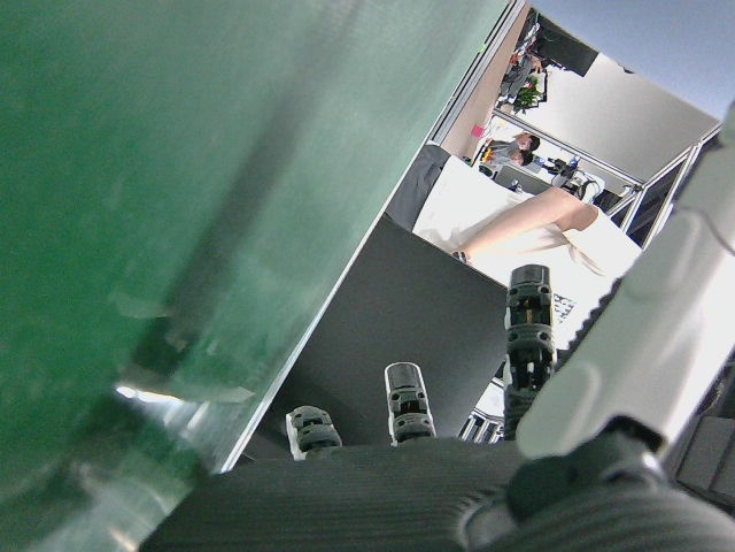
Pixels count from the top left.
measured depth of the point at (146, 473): 13 centimetres
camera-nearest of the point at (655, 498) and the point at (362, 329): the point at (655, 498)
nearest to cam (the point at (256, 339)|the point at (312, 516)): the point at (312, 516)
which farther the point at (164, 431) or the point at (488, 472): the point at (164, 431)
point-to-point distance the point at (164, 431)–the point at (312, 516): 6 centimetres
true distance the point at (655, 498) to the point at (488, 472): 3 centimetres
